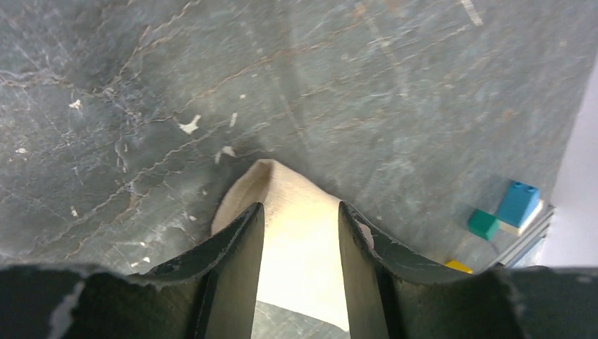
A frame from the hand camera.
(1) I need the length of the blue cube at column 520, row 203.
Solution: 2.3in
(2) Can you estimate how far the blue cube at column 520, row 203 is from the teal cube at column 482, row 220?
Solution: 3.3in
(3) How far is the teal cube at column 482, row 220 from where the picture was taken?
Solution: 15.0in
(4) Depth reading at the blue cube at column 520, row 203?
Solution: 16.4in
